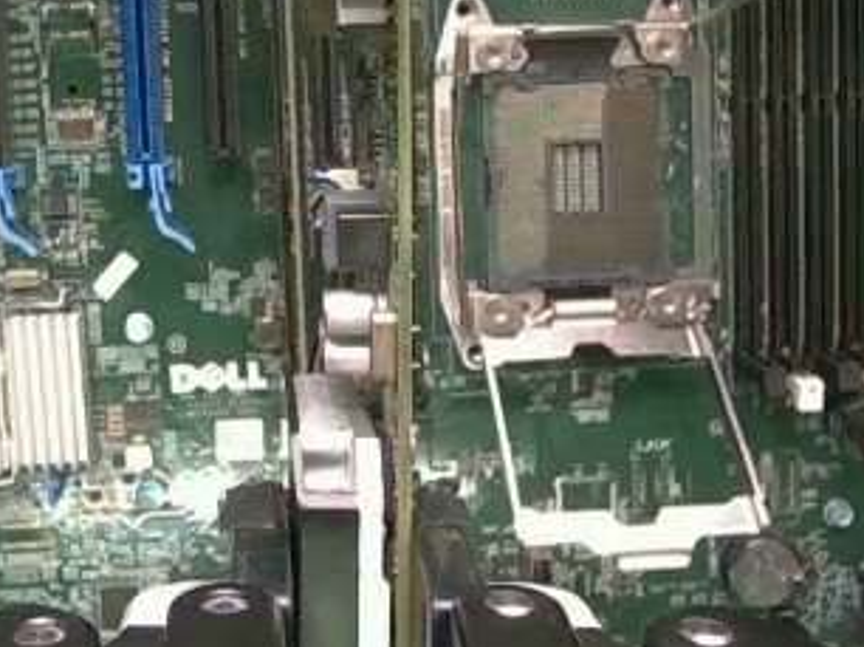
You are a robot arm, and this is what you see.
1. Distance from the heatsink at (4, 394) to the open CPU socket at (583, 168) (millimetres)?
168 millimeters
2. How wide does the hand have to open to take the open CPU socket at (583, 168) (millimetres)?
76 millimeters
